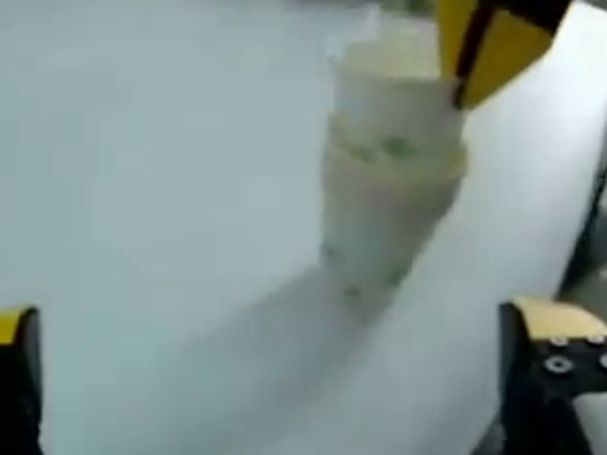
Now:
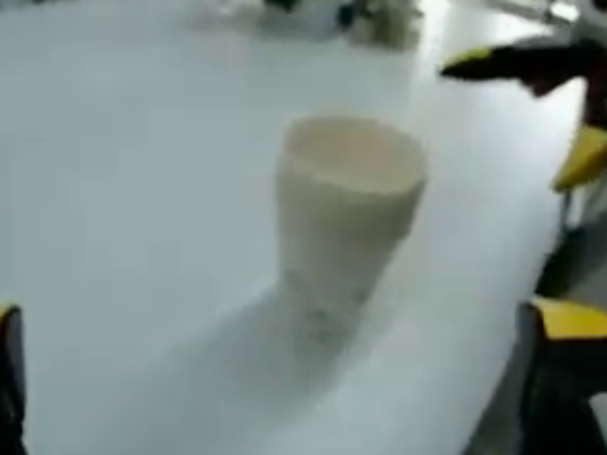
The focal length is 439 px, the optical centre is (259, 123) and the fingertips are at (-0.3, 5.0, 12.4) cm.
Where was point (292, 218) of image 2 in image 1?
[329, 192]
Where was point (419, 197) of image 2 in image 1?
[458, 175]
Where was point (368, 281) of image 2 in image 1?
[404, 259]
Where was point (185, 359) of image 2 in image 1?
[214, 339]
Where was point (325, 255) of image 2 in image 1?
[361, 233]
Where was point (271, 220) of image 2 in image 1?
[310, 191]
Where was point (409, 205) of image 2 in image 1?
[452, 177]
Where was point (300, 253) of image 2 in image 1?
[337, 229]
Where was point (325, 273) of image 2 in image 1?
[360, 251]
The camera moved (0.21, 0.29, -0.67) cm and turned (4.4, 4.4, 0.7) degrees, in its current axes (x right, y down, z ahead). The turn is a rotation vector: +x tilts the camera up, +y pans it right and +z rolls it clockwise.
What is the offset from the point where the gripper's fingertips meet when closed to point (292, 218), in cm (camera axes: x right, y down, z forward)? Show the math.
Same point in image 1: (329, 192)
Lens distortion: small
Without the rotation = (329, 192) rotated by (-4.4, -4.4, -0.7) degrees = (297, 226)
Shift in y = 226 - 218 = 8 px, too small to triangulate
Estimated depth: about 20.2 cm
Right of the camera: about 1.6 cm
Down from the camera: about 4.5 cm
From the fingertips = (right, down, depth) - fingertips = (1.6, 4.5, 20.2) - (-0.3, 5.0, 12.4) = (1.9, -0.5, 7.8) cm
Would closing now pinch that exact spot? no
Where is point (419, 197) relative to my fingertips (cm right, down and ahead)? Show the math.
Same point in image 1: (458, 175)
Lens distortion: too large to triangulate
Estimated depth: about 19.6 cm
Right of the camera: about 7.6 cm
Down from the camera: about 3.5 cm
From the fingertips = (right, down, depth) - fingertips = (7.6, 3.5, 19.6) - (-0.3, 5.0, 12.4) = (7.9, -1.5, 7.2) cm
Would closing now pinch that exact spot? no
